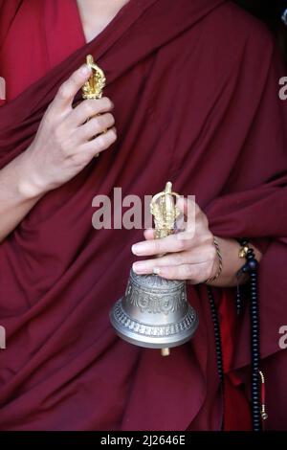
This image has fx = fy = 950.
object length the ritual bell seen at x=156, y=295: 0.175 m.
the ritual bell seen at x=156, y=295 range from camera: 0.996 m.
